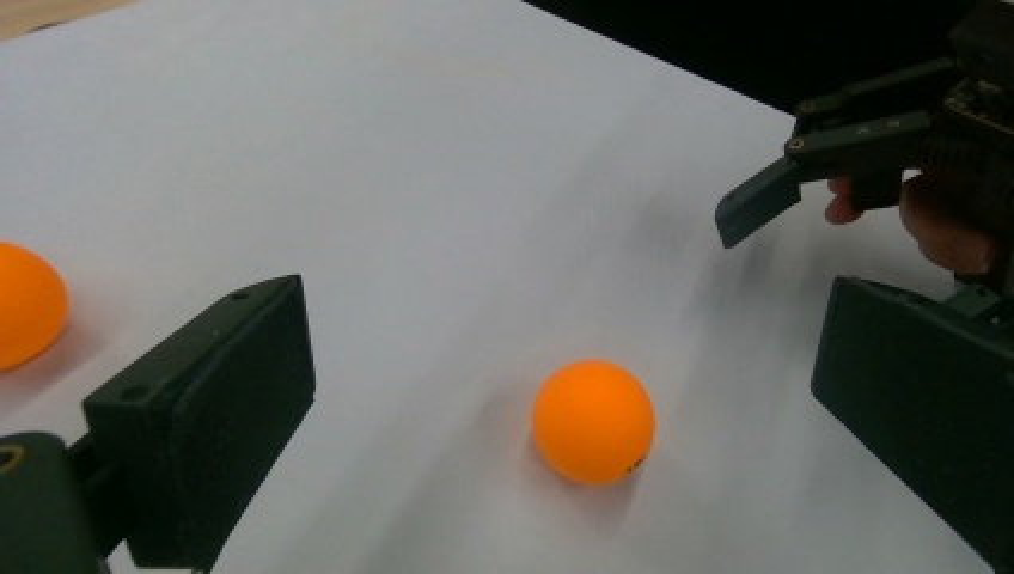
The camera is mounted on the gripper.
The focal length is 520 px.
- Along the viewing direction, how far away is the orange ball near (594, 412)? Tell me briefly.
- Estimated at 15.8 centimeters.
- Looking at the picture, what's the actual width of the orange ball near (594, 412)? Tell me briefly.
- Around 3.7 centimeters, I'd say.
